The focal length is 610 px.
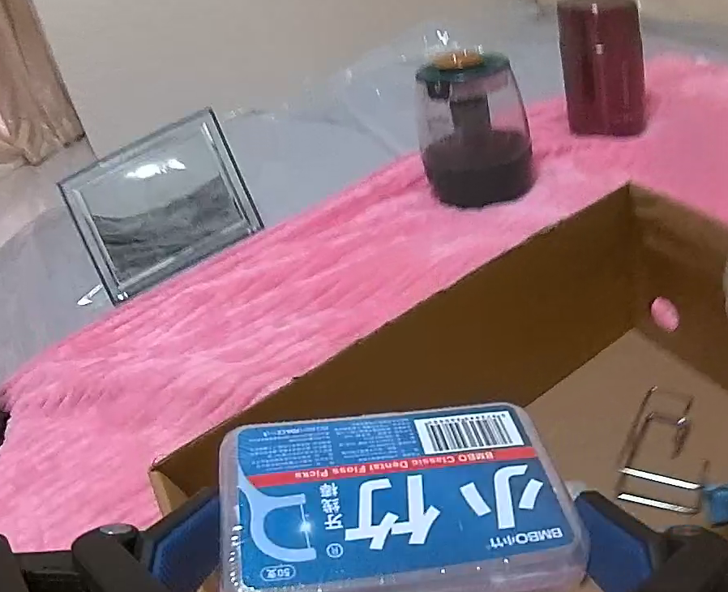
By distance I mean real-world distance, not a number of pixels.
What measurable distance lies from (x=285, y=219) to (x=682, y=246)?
0.538 meters

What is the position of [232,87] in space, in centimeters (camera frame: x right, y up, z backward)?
(-29.6, 46.8, -127.5)

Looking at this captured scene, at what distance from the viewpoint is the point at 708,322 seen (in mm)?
352

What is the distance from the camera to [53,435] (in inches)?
20.83

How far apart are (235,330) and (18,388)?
0.944ft

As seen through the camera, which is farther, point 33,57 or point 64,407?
point 33,57

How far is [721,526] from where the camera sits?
0.291 m

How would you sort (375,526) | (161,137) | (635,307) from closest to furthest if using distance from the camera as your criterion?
(375,526) → (635,307) → (161,137)

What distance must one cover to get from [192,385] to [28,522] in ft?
0.649

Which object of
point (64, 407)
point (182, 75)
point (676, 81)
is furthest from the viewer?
point (182, 75)

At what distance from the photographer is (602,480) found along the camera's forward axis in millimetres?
346

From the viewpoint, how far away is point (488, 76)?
608 mm

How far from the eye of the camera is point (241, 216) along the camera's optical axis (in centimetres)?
76.5

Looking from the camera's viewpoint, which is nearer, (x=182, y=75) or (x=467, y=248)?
(x=467, y=248)

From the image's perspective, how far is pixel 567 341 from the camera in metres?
0.398

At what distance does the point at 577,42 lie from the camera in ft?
2.327

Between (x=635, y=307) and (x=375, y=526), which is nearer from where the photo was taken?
(x=375, y=526)

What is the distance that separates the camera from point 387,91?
3.707 feet

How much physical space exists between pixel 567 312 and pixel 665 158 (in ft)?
1.300

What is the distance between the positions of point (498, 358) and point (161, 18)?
1.118m

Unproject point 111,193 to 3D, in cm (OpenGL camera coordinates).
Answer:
(-31.8, 13.3, -71.0)

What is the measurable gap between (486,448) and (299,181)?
771 mm

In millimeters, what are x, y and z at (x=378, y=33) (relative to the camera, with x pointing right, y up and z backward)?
(29, 643, -1383)
